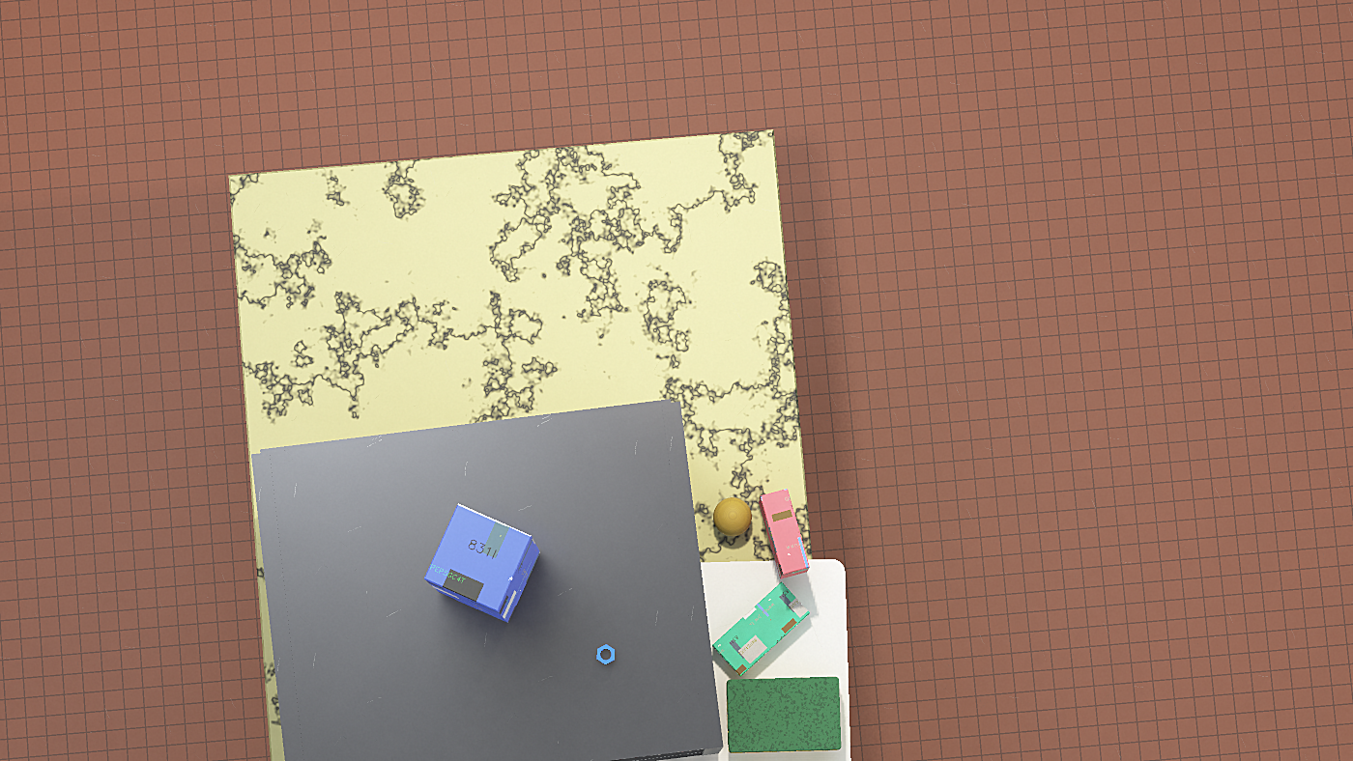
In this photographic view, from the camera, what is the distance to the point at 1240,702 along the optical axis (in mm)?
4530

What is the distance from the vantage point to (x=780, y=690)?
3656mm

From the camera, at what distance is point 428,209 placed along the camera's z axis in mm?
3751

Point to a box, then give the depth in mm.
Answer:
(761,629), 3678 mm

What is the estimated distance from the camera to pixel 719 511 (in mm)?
3680

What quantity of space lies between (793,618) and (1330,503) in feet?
3.718

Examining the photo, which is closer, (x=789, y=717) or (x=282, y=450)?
(x=282, y=450)

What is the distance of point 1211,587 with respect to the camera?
179.03 inches

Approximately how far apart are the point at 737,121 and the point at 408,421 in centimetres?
103.2

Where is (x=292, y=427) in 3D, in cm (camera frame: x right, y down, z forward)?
(-39.7, 4.8, 372.5)

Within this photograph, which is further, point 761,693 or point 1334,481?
point 1334,481

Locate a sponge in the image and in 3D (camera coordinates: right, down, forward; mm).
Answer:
(783, 715), at (108, 340, 3653)

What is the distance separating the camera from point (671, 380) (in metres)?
3.730

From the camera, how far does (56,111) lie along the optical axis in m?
4.620

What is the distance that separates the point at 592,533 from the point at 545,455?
0.084 meters

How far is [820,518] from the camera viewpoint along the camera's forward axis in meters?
4.558

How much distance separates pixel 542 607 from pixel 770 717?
439 mm

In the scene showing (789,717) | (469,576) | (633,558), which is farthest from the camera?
(789,717)

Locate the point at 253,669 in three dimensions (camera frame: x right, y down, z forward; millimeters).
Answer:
(-533, 365, 4536)
